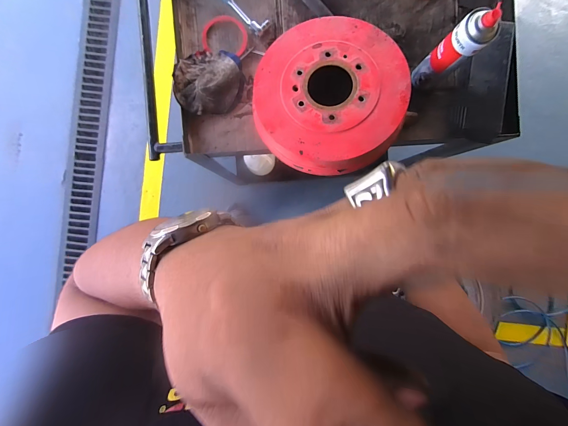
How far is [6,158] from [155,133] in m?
1.511

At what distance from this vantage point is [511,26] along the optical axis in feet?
1.907

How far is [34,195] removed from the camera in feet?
5.313

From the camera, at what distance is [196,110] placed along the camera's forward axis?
61.5cm

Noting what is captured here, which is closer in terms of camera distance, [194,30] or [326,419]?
[326,419]

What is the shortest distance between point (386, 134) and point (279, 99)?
227 millimetres

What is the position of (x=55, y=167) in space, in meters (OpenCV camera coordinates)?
(-1.465, -0.293, 1.657)

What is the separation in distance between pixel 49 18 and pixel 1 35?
26.5cm

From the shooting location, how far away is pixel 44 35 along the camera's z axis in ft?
4.820

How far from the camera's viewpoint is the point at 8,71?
1.434m

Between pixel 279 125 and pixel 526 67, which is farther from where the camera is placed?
pixel 526 67

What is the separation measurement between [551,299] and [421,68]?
162.2 cm

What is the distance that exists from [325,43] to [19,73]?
1.870 metres

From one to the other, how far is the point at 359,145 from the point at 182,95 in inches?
16.62

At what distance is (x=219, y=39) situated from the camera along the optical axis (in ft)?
2.091

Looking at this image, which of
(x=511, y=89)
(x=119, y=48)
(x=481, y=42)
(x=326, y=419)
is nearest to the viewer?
(x=326, y=419)

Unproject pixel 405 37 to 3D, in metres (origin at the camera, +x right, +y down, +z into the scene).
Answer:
(0.303, -0.438, 0.643)

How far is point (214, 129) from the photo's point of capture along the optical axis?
64.5cm

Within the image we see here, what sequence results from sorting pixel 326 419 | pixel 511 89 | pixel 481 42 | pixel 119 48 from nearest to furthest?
pixel 326 419 → pixel 481 42 → pixel 511 89 → pixel 119 48

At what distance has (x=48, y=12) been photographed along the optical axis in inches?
56.91

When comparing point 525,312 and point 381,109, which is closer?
point 381,109

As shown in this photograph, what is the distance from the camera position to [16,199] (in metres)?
1.555

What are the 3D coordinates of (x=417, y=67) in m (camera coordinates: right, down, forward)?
(0.322, -0.350, 0.621)
